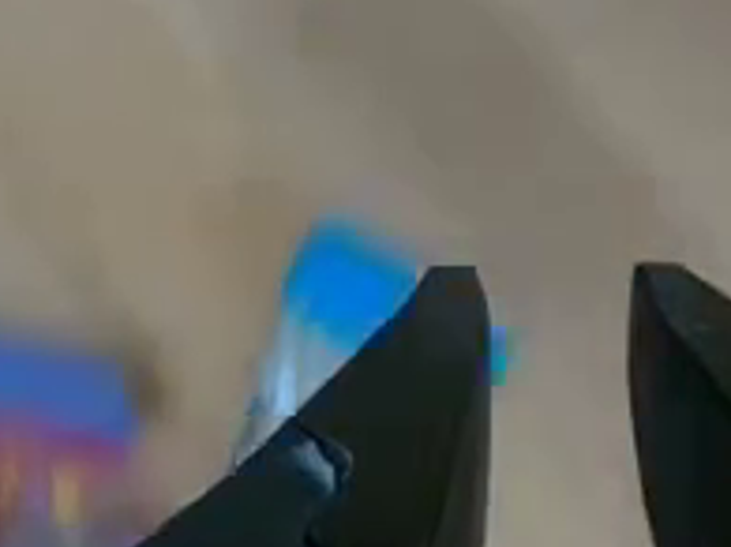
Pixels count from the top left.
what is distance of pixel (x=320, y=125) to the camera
0.173 metres
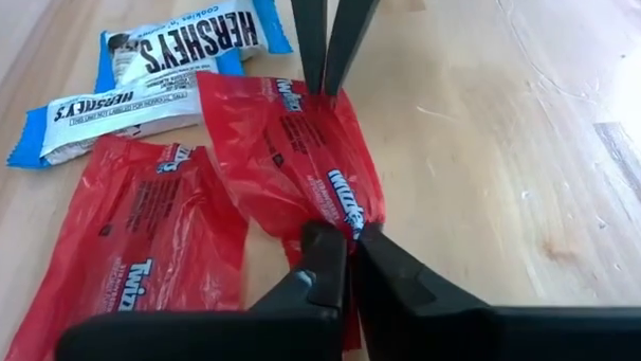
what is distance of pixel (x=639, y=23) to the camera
0.153 metres
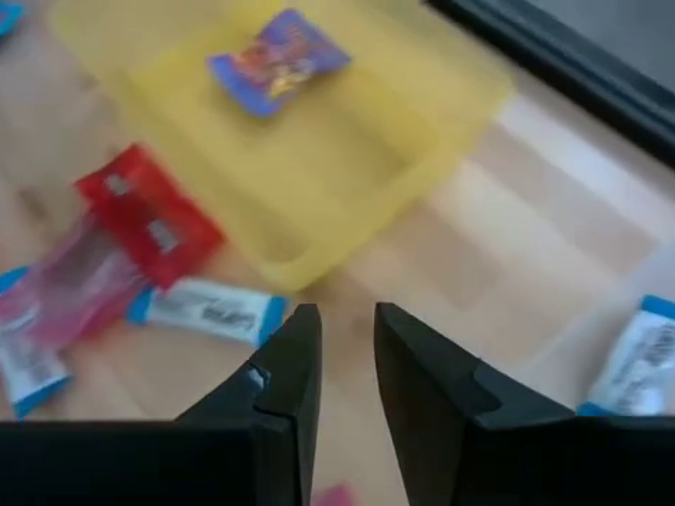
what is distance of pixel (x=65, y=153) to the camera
0.325 metres
